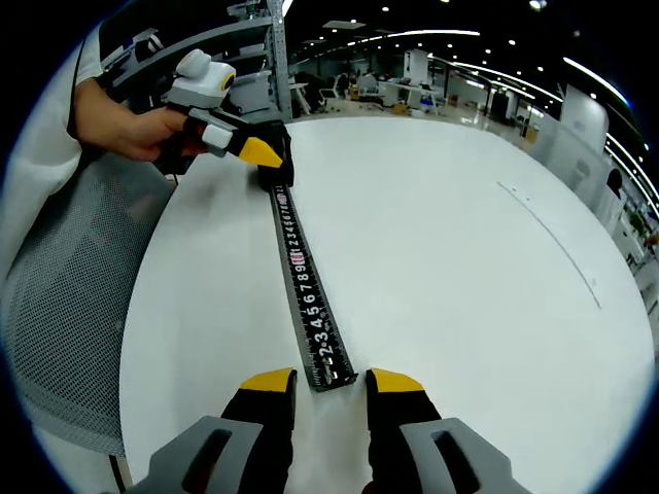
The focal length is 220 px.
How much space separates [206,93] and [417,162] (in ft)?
1.067

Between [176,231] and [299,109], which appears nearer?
[176,231]

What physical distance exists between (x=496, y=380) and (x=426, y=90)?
5.243 m

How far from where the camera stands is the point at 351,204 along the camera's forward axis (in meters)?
0.238

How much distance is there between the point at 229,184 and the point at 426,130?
51.0 cm

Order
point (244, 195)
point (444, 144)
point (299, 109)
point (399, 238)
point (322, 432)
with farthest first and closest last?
point (299, 109)
point (444, 144)
point (244, 195)
point (399, 238)
point (322, 432)

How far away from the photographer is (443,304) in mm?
148

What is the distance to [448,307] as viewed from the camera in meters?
0.145

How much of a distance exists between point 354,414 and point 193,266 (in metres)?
0.191

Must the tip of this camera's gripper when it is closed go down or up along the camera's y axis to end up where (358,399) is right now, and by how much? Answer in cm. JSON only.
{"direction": "down", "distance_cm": 2.2}

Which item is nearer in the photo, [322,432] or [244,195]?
[322,432]

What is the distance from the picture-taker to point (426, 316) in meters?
0.142

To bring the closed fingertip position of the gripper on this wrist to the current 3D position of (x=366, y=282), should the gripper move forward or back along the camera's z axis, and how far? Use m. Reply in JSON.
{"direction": "forward", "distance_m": 0.038}

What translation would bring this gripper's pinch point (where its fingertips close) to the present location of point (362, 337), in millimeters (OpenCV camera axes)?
(16, -11, 11)

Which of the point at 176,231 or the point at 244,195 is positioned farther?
the point at 244,195

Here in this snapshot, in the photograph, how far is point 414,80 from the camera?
342.0 centimetres

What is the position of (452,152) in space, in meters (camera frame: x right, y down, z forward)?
(0.249, -0.223, 0.363)

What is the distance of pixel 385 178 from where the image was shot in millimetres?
278

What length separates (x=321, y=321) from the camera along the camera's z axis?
0.453 ft

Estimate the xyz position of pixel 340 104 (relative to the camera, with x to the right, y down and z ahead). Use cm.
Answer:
(16.5, -336.7, 384.0)

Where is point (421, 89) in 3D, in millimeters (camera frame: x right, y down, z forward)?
(1879, -3618, 3259)

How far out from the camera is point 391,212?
0.224 m

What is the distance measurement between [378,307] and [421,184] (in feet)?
0.653

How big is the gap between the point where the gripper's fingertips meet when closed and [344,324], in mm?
26

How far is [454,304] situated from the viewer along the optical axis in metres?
0.146

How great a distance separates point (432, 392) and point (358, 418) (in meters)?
0.049

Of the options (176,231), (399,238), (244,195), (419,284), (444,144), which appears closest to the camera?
(419,284)
